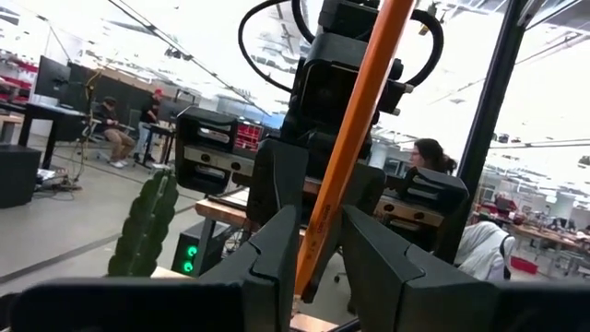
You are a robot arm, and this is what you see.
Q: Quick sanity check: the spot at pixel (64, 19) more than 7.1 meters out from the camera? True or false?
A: False.
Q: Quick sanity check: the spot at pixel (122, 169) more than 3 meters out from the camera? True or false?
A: True.
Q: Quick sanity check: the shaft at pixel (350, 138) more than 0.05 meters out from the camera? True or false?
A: True.
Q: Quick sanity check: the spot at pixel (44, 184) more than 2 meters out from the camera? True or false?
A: True.
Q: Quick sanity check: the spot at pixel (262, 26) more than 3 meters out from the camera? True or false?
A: True.
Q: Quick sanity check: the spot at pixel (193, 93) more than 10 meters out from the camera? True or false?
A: False.
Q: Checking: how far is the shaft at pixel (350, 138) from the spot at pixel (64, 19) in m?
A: About 6.08 meters apart.
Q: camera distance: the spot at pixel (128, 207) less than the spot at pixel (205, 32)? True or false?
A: True.
